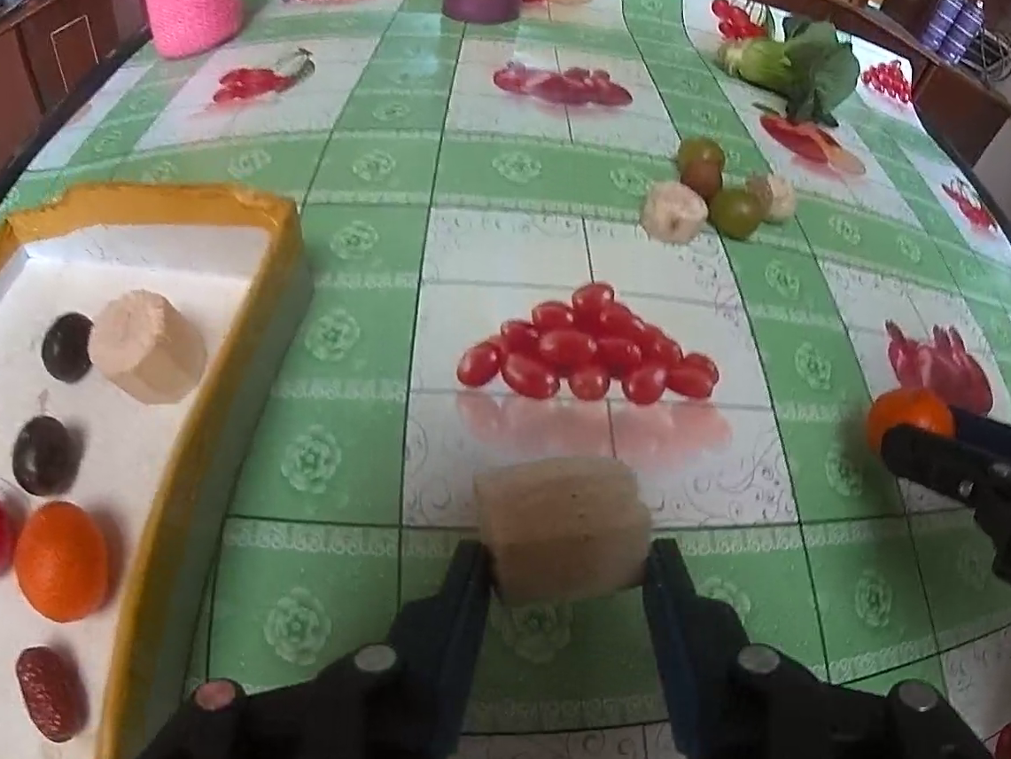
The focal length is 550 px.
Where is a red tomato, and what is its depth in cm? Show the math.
Position in the image: (529, 378)
Endpoints: (501, 368), (559, 387)
Size in pixels = √((559 − 501)² + (387 − 368)²) = 61 px
Actual size ≈ 2.1 cm
Distance from the camera = focal length × actual size / size in pixels = 550 × 2.1 / 61 = 18.9 cm
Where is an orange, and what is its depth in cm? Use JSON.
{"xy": [904, 406], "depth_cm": 16.7}
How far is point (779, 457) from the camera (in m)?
0.19
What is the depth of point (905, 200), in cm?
32.8
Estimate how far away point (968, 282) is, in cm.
29.6
